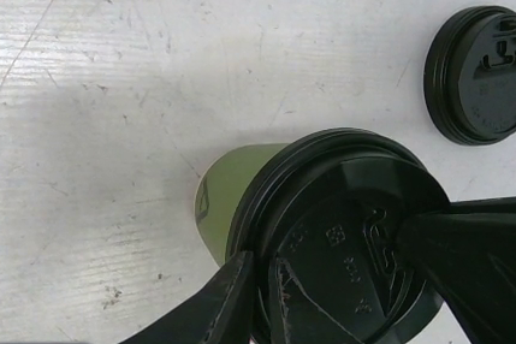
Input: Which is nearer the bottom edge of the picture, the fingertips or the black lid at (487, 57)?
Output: the fingertips
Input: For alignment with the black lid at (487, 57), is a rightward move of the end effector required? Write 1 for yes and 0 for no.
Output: 1
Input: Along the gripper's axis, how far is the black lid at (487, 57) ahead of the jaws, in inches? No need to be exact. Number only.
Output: 7
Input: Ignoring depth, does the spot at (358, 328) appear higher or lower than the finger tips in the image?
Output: lower
